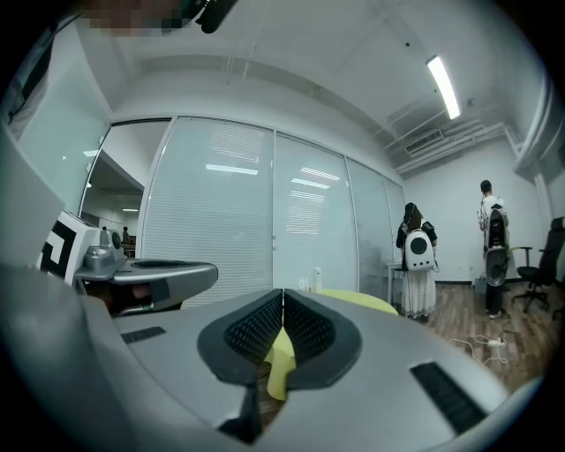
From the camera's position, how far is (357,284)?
140.5cm

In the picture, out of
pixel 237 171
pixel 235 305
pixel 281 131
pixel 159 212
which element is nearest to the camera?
pixel 235 305

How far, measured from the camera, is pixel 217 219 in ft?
3.204

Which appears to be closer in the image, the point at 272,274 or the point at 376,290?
the point at 272,274

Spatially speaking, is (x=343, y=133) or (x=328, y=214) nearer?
(x=328, y=214)

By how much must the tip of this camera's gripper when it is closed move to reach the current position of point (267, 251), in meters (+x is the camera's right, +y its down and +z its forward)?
(-0.127, 0.167, 0.984)

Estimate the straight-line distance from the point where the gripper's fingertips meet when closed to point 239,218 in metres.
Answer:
1.004

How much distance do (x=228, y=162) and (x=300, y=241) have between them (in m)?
0.970

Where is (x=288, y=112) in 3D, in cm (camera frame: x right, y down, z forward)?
(6.7, -147.0, 144.0)

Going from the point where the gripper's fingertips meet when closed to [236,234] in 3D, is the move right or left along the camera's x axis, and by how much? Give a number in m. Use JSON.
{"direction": "left", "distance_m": 0.363}

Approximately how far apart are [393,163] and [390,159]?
0.128 metres

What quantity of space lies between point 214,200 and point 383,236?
2.269 m

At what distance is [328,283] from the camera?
127.3 cm

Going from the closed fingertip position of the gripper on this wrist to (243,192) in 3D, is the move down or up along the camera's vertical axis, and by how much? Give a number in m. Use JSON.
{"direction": "up", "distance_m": 0.331}

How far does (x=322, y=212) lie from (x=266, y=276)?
33.67 inches

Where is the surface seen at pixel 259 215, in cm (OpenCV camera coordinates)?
(-20.3, -7.6, 111.1)

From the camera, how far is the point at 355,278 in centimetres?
142.1

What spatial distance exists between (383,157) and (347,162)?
4.670ft

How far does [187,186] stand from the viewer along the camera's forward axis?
913 millimetres

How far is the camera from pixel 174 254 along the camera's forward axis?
0.812m

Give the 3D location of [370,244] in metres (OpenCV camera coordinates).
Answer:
(1.178, 0.273, 1.605)

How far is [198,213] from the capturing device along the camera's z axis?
0.923 meters

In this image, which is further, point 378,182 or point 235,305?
point 378,182

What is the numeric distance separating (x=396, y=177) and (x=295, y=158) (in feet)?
8.634

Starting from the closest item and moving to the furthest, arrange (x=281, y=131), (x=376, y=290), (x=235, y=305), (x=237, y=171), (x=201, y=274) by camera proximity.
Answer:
(x=235, y=305) → (x=201, y=274) → (x=237, y=171) → (x=281, y=131) → (x=376, y=290)

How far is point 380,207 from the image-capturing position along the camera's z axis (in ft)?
6.071

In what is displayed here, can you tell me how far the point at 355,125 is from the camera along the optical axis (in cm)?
203.9
